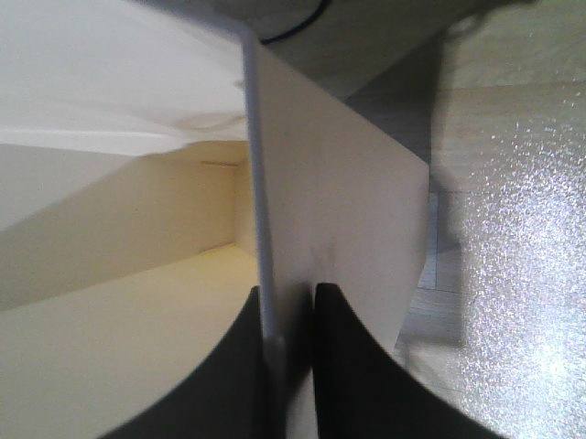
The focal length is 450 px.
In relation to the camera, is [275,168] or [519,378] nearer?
[275,168]

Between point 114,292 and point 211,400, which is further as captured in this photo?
point 114,292

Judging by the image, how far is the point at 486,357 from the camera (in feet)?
1.896

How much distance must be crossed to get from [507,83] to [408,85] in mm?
121

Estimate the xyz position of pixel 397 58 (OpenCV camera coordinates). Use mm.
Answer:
(139, -197, 612)

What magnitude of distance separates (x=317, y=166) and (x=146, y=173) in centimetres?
35.7

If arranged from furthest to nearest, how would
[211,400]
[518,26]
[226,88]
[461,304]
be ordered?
[461,304], [518,26], [226,88], [211,400]

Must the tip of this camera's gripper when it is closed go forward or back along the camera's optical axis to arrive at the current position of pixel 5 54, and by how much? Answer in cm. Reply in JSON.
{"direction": "forward", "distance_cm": 2.6}

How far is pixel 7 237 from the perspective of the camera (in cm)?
34.9

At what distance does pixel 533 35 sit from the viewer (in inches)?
19.83

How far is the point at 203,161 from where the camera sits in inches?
20.63

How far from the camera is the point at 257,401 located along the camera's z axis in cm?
7.4

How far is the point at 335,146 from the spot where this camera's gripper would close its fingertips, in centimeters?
5.9

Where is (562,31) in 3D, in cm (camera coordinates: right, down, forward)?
(31.3, -20.3, 53.6)

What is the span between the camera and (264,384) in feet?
0.310

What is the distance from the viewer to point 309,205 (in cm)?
12.4

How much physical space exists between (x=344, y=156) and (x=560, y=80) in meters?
0.486

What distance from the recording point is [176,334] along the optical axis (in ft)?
1.134

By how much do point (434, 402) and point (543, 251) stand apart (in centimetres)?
55.0

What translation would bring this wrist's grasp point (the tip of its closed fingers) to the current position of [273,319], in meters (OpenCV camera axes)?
(-0.005, -0.005, -0.022)

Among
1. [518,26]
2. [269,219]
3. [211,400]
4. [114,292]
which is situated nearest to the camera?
[211,400]

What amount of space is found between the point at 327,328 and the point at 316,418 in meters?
0.039

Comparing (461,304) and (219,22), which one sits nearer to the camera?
(219,22)

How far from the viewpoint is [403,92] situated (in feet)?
2.002

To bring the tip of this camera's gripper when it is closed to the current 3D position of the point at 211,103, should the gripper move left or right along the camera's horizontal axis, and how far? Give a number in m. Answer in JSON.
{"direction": "left", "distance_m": 0.037}

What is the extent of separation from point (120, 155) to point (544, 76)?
47.1 cm

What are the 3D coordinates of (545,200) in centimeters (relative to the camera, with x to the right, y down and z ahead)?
(29.3, -0.5, 53.6)
